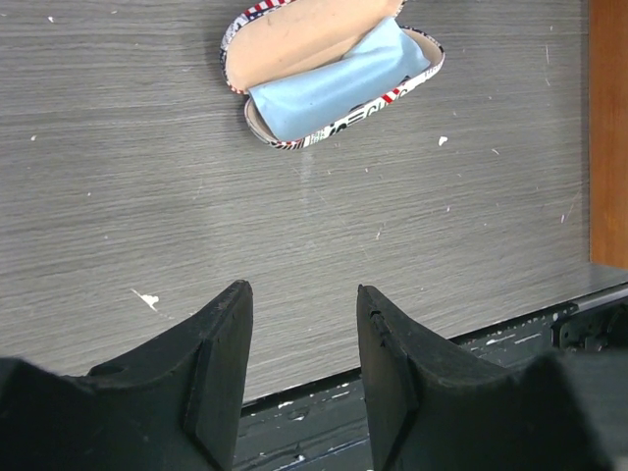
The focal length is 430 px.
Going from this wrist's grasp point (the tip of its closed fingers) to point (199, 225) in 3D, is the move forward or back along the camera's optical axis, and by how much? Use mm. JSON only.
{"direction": "forward", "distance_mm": 158}

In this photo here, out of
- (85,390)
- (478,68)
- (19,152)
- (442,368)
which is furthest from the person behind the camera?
(478,68)

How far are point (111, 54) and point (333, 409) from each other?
0.33m

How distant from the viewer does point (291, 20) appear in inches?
11.10

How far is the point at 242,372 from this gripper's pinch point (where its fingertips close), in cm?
3.8

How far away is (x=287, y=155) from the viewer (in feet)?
1.07

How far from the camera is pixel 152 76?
0.28m

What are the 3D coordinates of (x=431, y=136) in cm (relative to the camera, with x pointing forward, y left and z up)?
(37.8, -10.4, 8.8)

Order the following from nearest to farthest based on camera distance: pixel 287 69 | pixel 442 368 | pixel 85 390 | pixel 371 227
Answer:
1. pixel 85 390
2. pixel 442 368
3. pixel 287 69
4. pixel 371 227

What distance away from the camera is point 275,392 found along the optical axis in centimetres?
35.4

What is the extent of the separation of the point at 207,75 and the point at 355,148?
0.420 feet

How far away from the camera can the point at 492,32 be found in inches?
15.34

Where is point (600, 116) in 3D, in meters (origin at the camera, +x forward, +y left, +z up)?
(0.445, -0.300, 0.125)

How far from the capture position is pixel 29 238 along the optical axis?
0.27 metres

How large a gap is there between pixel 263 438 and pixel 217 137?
0.24m

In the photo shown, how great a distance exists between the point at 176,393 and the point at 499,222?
417 millimetres

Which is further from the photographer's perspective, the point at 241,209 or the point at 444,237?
the point at 444,237

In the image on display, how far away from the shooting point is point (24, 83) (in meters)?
0.25

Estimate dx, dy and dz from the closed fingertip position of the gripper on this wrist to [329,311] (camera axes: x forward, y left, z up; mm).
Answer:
(210, -17, -46)

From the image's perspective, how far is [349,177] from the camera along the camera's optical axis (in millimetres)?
351

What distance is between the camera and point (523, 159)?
16.78 inches

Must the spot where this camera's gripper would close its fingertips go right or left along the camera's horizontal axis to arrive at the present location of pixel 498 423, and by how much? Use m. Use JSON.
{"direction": "right", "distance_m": 0.024}

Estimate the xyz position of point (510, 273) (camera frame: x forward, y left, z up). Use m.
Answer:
(0.440, -0.204, -0.039)

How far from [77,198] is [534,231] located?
16.65 inches

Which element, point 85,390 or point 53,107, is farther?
point 53,107
